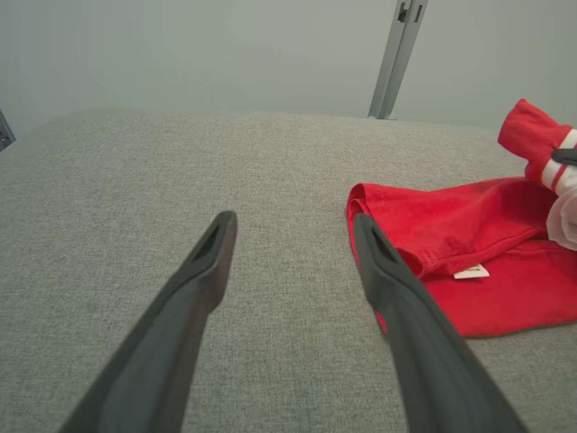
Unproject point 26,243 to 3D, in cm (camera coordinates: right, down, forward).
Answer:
(-20.1, 2.1, 21.7)

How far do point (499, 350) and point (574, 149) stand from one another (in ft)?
0.504

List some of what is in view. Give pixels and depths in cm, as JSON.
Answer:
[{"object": "garment", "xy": [443, 228], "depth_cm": 22.5}]

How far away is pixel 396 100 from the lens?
744mm

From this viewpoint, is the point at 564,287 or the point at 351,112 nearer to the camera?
the point at 564,287

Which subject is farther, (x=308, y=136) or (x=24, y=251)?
(x=308, y=136)

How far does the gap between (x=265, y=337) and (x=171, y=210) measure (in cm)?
13.4

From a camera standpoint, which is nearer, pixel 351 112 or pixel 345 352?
pixel 345 352

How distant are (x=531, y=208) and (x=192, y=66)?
0.675 meters

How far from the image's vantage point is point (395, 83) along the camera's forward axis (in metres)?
0.712

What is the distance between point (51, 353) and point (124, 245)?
81 millimetres

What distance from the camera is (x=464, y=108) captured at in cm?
76.9

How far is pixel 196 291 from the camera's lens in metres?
0.072

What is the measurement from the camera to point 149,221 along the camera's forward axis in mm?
239

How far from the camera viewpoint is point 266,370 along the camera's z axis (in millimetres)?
171

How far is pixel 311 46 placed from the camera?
635 mm

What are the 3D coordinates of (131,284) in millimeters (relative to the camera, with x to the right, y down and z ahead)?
(-107, 46, 198)

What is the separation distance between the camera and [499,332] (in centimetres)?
19.2
